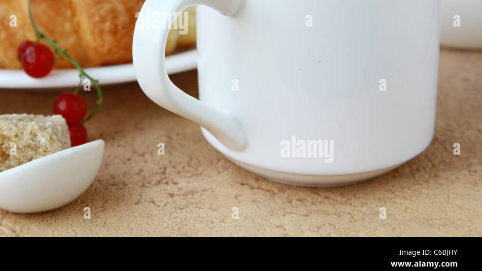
- What distance is the croissant at x=69, y=2 from the camera at?
A) 20 centimeters
B) 40 centimeters
- B)
- 19 centimeters — is the white coffee mug closer than that to the camera?
A) Yes
B) No
- B)
- Tell me how far into the scene the brown sugar cube sits, measured from the camera.
A) 17 centimeters
B) 34 centimeters
- B)
- What depth would a depth sensor at the camera report for pixel x=453, y=157?
A) 36 centimeters
B) 23 centimeters
C) 57 centimeters
D) 15 centimeters
- A)
